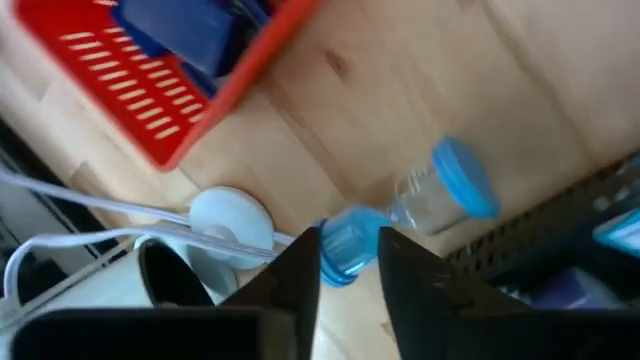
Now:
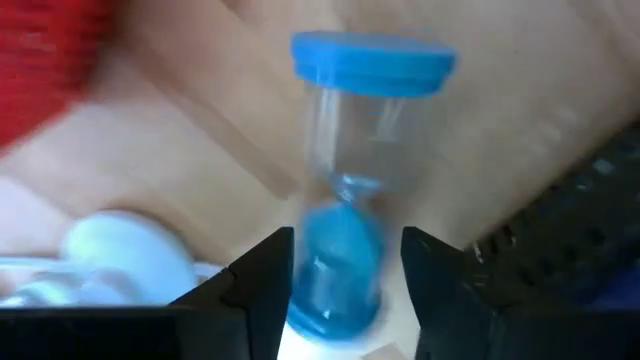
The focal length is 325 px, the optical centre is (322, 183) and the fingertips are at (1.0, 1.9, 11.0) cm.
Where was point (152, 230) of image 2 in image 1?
[250, 203]
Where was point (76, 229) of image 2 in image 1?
[199, 196]
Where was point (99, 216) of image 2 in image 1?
[218, 190]
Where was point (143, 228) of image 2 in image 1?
[244, 201]
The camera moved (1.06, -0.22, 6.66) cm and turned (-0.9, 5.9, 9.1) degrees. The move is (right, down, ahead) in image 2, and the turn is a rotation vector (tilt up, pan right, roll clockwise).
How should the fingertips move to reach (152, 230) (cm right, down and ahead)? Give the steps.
Match in image 1: (250, 203)
Lens distortion: small
With the camera's turn undone = (250, 203) rotated by (0.9, -5.9, -9.1) degrees = (218, 213)
Disparity in x = 218 - 152 = 66 px
Pixels from centre = 218 - 322 = -104 px
Depth = (focal length × move right - pixels from centre × move ahead) / disparity = (325 × 1.06 - (-104) × 6.66) / 66 = (344.5 - (-692.64)) / 66 = 1037.14 / 66 = 15.7 cm
Right of the camera = (x - centre x) × depth / focal length = (152 - 322) × 15.7 / 325 = -8.2 cm
Down from the camera = (y - centre y) × depth / focal length = (230 - 183) × 15.7 / 325 = 2.3 cm
From the fingertips = (right, down, depth) - fingertips = (-8.2, 2.3, 15.7) - (1.0, 1.9, 11.0) = (-9.2, 0.4, 4.7) cm
If I closed now, would that point be between the fingertips? no
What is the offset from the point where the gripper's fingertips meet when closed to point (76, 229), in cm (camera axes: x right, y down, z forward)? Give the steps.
Match in image 1: (199, 196)
Lens distortion: small
With the camera's turn undone = (199, 196) rotated by (0.9, -5.9, -9.1) degrees = (163, 214)
Disparity in x = 163 - 76 = 87 px
Pixels from centre = 163 - 322 = -159 px
Depth = (focal length × move right - pixels from centre × move ahead) / disparity = (325 × 1.06 - (-159) × 6.66) / 87 = (344.5 - (-1058.94)) / 87 = 1403.44 / 87 = 16.1 cm
Right of the camera ≈ -12.4 cm
Down from the camera ≈ 2.3 cm
From the fingertips = (right, down, depth) - fingertips = (-12.4, 2.3, 16.1) - (1.0, 1.9, 11.0) = (-13.4, 0.4, 5.1) cm
If I closed now, would that point be between the fingertips? no
